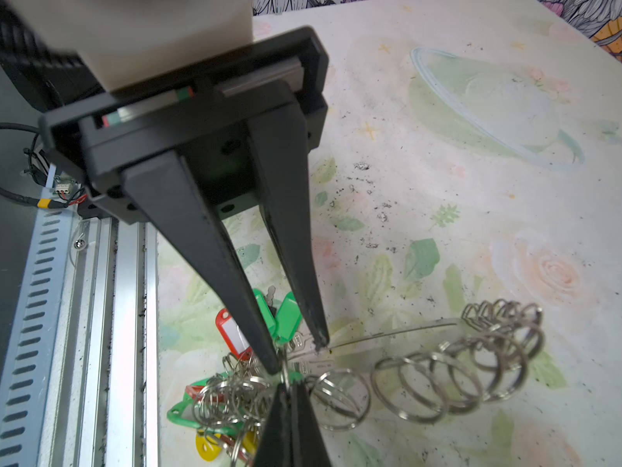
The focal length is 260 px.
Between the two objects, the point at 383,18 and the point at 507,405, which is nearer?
the point at 507,405

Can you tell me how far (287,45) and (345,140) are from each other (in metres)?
0.260

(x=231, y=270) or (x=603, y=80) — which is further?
(x=603, y=80)

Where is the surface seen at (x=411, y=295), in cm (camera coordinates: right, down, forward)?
(9.4, 5.6, 25.4)

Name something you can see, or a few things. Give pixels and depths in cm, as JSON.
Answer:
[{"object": "rail", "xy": [126, 323], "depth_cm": 22.6}]

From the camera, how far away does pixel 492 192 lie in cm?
32.2

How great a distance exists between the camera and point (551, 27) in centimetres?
50.4

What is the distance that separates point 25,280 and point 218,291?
295 mm

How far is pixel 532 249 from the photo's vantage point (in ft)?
0.946

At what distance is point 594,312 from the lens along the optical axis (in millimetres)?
260

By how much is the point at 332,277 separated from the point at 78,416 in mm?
239

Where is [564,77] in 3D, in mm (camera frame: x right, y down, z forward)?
(374, -216, 436)

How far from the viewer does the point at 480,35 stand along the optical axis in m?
0.483

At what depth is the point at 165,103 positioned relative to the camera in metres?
0.088

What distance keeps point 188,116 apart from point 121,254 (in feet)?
0.780

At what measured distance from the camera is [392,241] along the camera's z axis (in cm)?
28.1

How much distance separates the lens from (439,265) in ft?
0.892

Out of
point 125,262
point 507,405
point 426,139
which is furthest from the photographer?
point 426,139
